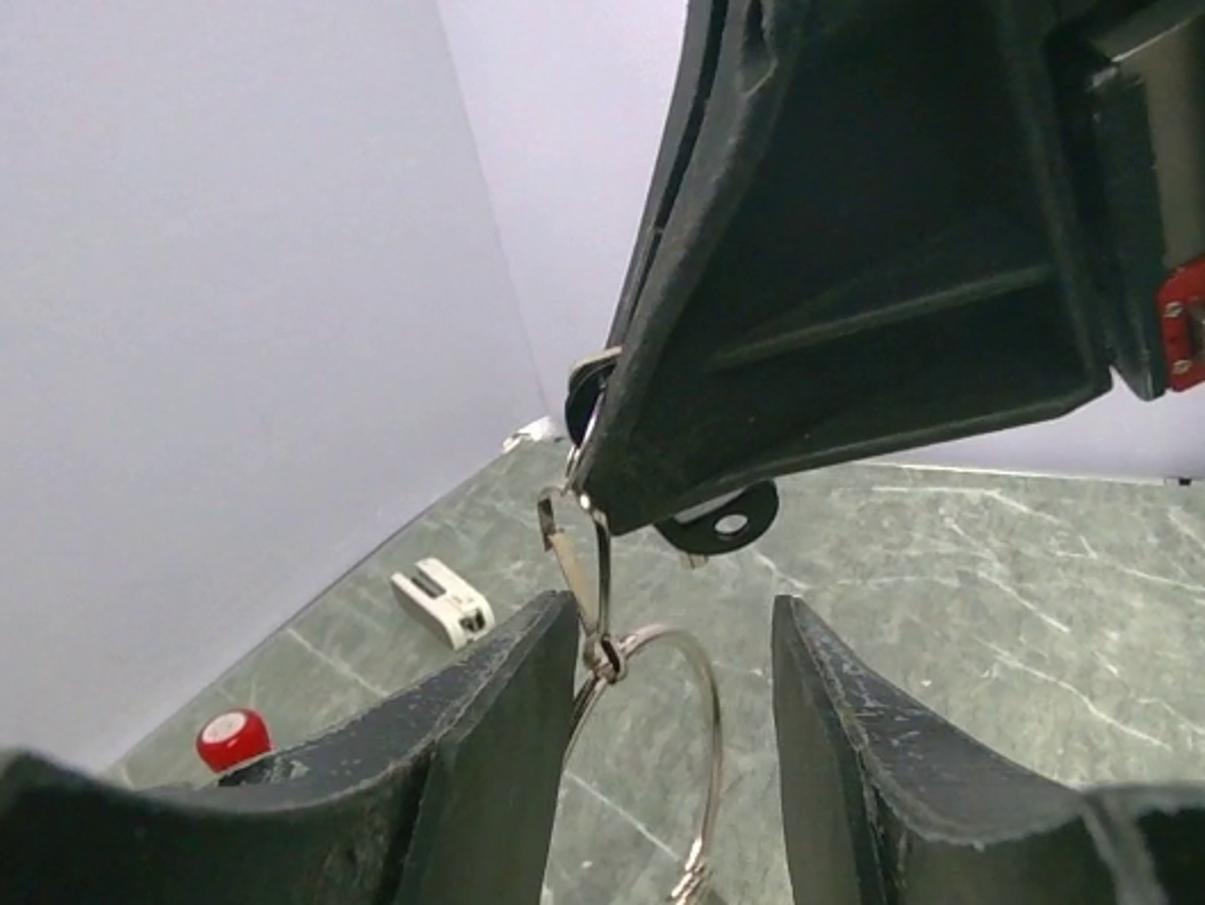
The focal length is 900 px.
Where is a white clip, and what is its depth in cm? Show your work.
Position in the image: (433, 596)
Edge pixels: (423, 622), (461, 579)
Size in the image = sqrt((461 - 423)**2 + (622 - 579)**2) = 57 px
Actual size ~ 4.1 cm
Distance from the camera = focal length * actual size / size in the image = 900 * 4.1 / 57 = 64.7 cm
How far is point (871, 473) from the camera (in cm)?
76.1
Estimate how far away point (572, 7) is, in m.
0.736
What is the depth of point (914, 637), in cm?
57.3
